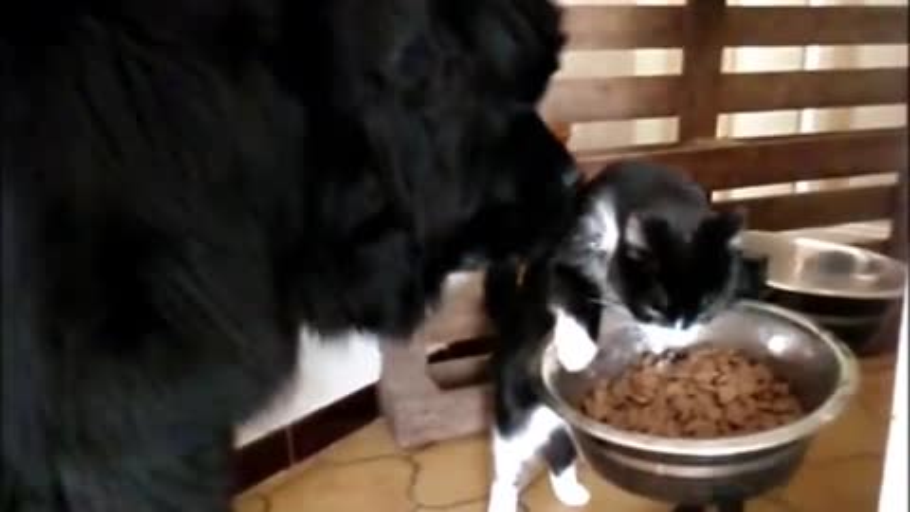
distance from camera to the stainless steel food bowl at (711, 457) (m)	1.5
